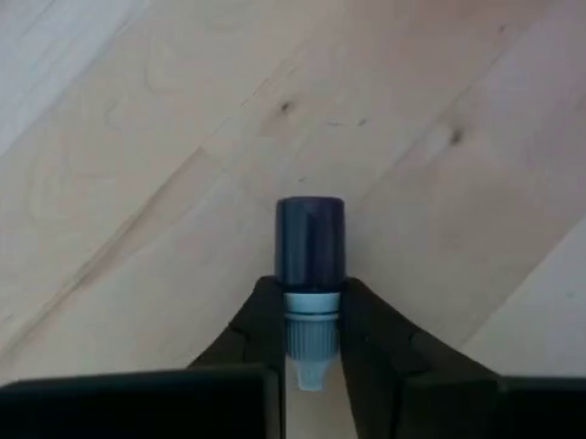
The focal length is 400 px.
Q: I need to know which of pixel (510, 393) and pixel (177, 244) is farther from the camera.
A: Pixel (177, 244) sits farther back.
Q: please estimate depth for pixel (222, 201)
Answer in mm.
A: Roughly 104 millimeters from the viewpoint.
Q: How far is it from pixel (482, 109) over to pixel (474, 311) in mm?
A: ~51 millimeters
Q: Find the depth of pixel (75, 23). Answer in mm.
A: I'd estimate 112 millimeters.
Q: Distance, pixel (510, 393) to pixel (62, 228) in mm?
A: Estimated: 109 millimeters.
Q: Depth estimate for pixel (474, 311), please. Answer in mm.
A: 98 millimeters.
